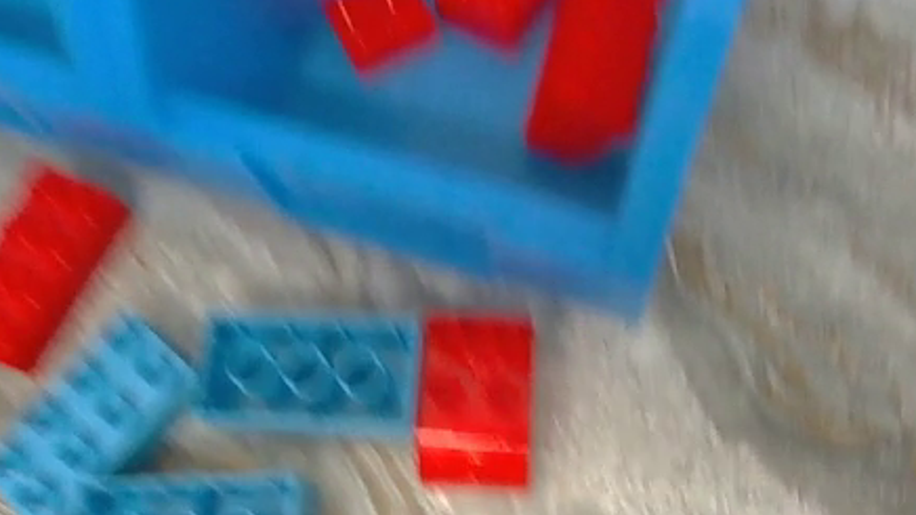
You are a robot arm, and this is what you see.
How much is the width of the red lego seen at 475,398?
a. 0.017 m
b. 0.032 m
b
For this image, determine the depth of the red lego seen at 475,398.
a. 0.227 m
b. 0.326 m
a
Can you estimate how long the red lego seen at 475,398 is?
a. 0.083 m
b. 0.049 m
b
